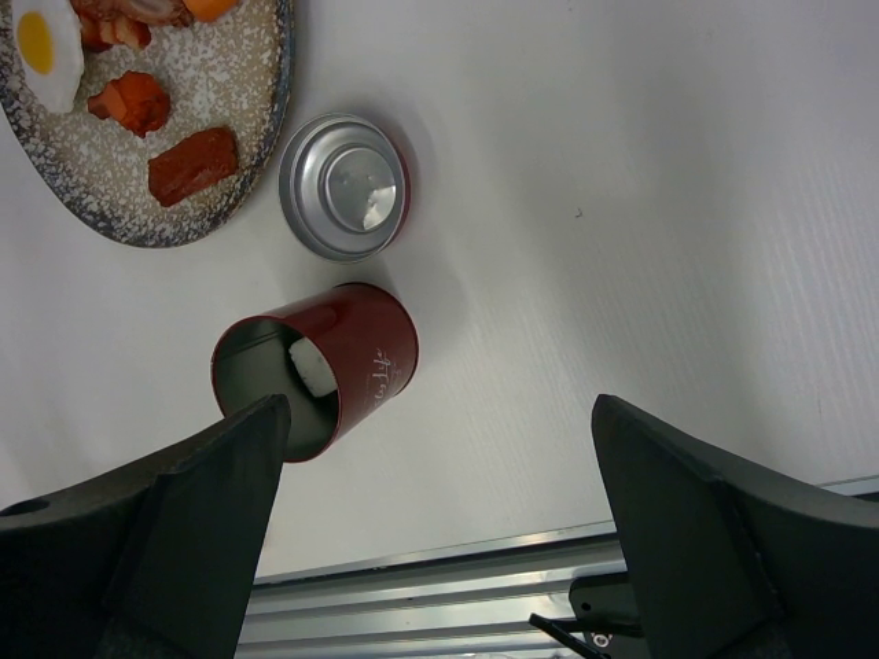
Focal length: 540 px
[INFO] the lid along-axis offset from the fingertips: 8.5 inches
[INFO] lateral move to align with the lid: 2.5 inches left
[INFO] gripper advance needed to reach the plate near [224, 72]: 10.9 inches
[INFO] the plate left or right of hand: left
